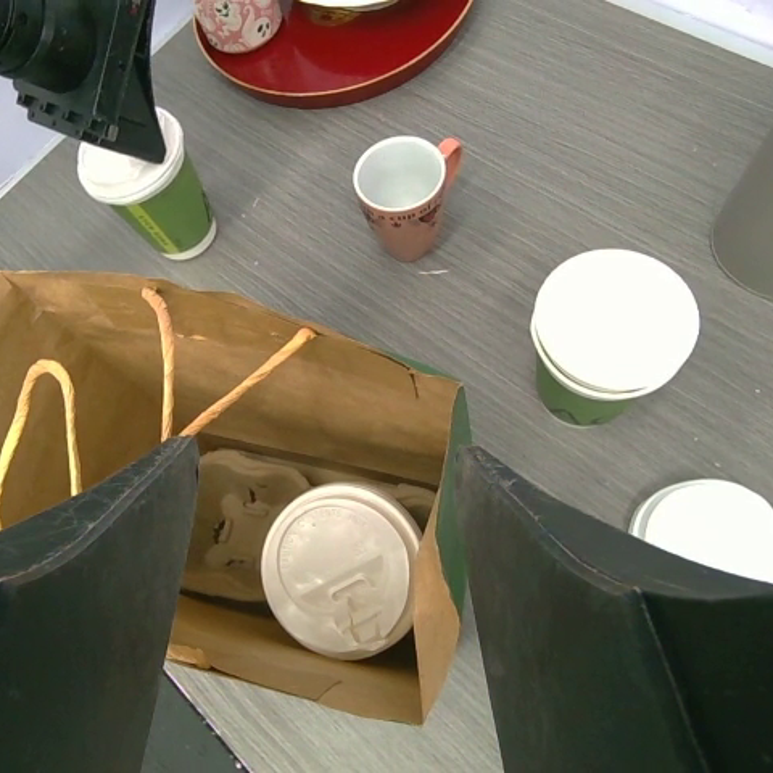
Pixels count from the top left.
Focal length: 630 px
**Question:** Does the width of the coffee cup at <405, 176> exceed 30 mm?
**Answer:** yes

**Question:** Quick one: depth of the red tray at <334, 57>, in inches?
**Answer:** ~25.0 in

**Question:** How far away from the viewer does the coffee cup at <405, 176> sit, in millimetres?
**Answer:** ~500 mm

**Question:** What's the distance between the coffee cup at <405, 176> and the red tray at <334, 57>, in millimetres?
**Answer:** ~223 mm

